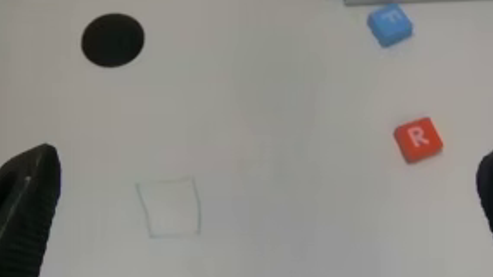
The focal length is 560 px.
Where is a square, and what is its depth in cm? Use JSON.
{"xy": [168, 196], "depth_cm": 46.3}
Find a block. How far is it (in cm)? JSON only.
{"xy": [388, 21], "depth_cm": 50.1}
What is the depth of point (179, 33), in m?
0.516
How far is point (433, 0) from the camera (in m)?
0.525
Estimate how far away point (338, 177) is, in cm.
46.7
